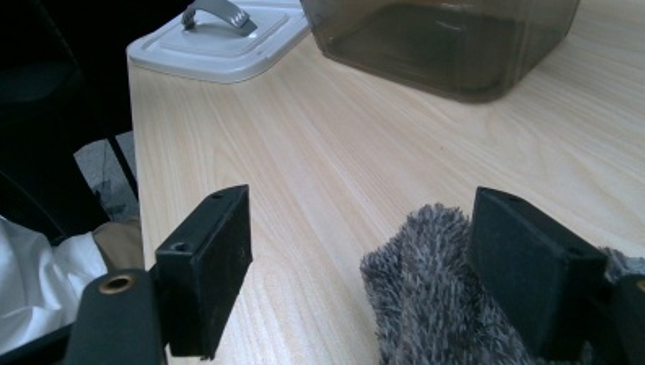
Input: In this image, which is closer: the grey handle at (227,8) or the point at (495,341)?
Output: the point at (495,341)
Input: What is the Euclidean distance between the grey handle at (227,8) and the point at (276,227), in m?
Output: 0.303m
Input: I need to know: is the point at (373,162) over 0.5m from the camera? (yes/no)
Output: no
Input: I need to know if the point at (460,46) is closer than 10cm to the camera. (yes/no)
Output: no
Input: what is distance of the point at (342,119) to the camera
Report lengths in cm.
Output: 28.1cm
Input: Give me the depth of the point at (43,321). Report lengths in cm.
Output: 27.8cm
